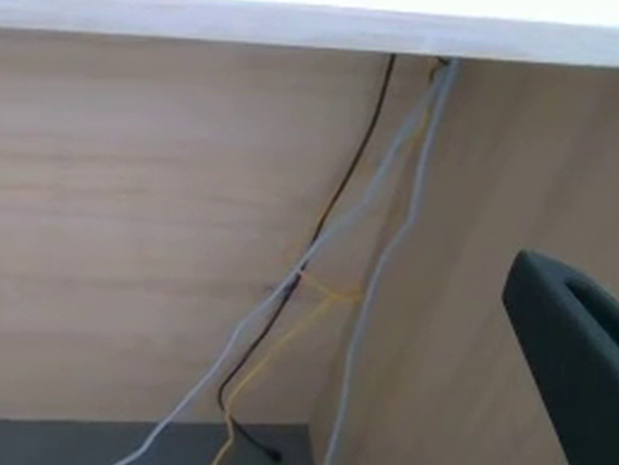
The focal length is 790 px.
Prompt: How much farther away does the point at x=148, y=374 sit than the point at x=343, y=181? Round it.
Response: 18 cm

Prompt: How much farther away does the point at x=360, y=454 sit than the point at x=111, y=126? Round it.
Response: 19 cm

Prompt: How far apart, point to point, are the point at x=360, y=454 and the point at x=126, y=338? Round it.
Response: 36 cm

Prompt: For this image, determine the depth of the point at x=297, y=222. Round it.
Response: 105 cm

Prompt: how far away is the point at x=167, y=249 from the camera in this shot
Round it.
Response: 104 cm

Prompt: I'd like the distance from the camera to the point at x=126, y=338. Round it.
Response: 114 cm

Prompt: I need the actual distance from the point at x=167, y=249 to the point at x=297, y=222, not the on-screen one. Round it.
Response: 17 cm

